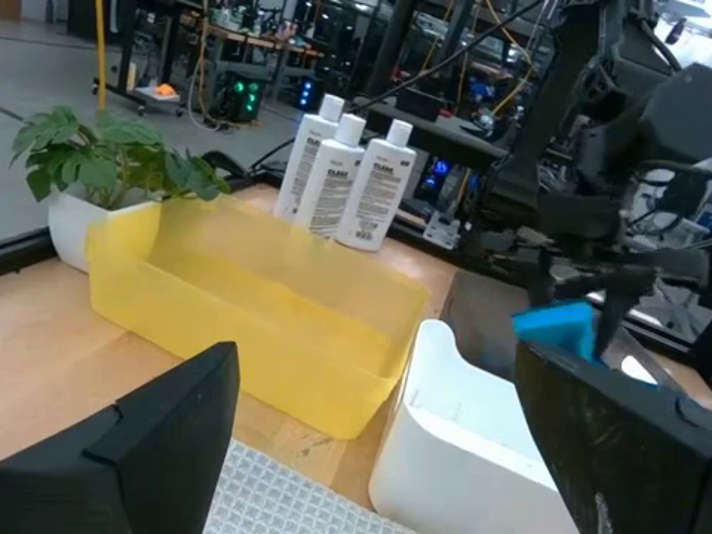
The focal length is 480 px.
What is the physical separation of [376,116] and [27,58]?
4.555 metres

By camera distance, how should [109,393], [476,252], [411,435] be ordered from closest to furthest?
[411,435] < [109,393] < [476,252]

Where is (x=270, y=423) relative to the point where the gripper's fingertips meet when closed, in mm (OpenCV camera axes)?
(-63, 88, 218)

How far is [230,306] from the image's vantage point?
12.39 inches

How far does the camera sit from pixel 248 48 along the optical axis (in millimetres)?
3994

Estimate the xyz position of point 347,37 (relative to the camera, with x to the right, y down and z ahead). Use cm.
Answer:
(-7.1, -183.3, 384.5)

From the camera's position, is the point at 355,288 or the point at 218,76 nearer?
the point at 355,288

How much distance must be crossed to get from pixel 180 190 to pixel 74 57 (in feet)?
18.624

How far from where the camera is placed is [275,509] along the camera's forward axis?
0.811 ft

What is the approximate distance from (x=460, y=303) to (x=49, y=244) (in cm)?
46.5

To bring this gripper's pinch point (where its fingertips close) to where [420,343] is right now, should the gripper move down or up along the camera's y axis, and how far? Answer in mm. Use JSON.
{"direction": "down", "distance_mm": 32}

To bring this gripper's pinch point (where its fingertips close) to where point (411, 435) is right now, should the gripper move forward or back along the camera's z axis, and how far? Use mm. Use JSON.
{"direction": "forward", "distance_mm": 136}

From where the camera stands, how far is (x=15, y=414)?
10.31 inches

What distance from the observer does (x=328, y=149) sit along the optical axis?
1.659 feet

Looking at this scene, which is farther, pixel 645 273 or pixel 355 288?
pixel 355 288

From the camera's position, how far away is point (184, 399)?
76mm

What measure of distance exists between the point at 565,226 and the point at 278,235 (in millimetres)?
254

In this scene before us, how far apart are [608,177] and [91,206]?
0.425 metres

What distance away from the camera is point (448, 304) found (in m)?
0.612

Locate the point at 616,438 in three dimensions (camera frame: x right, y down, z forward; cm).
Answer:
(4.0, 2.7, 7.6)

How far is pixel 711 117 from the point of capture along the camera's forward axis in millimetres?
377

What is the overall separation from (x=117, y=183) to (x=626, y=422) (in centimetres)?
36.5

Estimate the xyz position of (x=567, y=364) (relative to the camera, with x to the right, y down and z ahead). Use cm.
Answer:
(3.9, 1.8, 9.1)

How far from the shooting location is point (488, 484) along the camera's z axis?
0.788 feet

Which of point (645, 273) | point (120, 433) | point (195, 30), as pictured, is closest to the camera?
point (120, 433)

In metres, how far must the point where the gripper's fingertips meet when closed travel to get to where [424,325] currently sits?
0.230

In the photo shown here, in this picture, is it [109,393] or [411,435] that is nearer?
[411,435]
